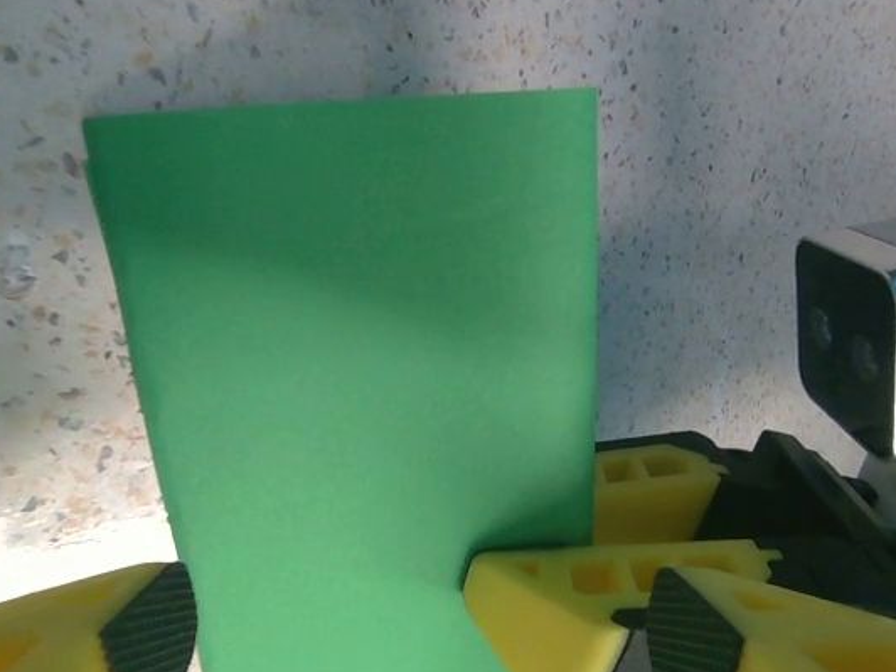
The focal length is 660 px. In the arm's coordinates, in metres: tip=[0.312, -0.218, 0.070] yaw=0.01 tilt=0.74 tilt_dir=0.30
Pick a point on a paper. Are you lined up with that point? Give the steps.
Paper: pixel (361, 376)
Going straight down, the gripper lands at: (250, 473)
Offset right in the image ≈ 0.021 m
Offset up in the image ≈ 0.019 m
Image right, in the arm's axes = (cos(yaw), sin(yaw)) = (cos(0.01), sin(0.01)) = (1.000, 0.010)
Image up, in the arm's axes = (-sin(yaw), cos(yaw)) = (-0.010, 1.000)
Move = offset right * image right + offset up * image up = 0.021 * (1.000, 0.010) + 0.019 * (-0.010, 1.000) = (0.021, 0.019) m
New position = tip + move = (0.312, -0.218) + (0.021, 0.019) = (0.333, -0.199) m
Length of the move = sqrt(0.021^2 + 0.019^2) = 0.028 m
Lined up (within 0.02 m)? 0.028 >= 0.02, so no
